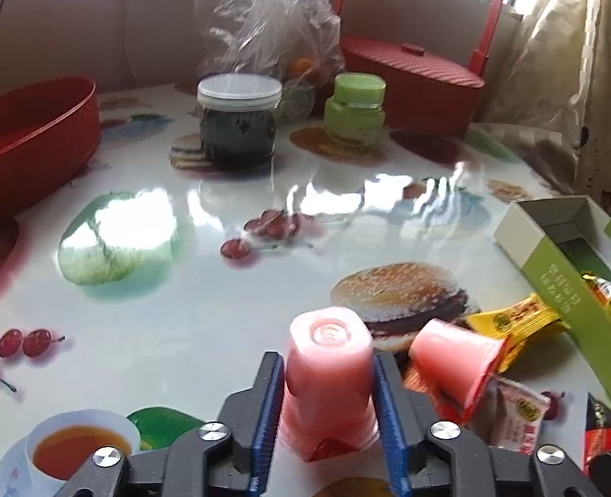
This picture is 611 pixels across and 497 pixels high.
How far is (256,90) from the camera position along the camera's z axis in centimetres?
26.4

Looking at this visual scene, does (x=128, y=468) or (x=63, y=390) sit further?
(x=63, y=390)

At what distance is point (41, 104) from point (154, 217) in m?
0.27

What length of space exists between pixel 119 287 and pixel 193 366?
0.223 ft

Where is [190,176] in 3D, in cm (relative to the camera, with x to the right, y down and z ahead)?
(-9.1, -5.8, 26.7)

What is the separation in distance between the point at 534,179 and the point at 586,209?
0.316ft

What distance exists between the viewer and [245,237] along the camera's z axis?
0.22m

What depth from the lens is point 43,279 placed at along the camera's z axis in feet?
0.58

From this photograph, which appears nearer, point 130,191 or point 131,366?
point 131,366

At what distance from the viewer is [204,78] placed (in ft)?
1.21

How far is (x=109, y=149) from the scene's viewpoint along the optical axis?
29.1cm

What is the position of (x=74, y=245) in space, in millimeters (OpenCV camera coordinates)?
(-153, -5, 200)

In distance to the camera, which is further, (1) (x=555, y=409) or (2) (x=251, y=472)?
(1) (x=555, y=409)

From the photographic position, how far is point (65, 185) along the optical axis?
0.24m

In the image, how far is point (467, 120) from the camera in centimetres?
41.2

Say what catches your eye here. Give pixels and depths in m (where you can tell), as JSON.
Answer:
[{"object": "upturned pink jelly cup", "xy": [328, 377], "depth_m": 0.097}, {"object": "red bowl", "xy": [8, 151]}]

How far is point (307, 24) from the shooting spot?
1.089 ft

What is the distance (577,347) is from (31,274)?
0.36 meters
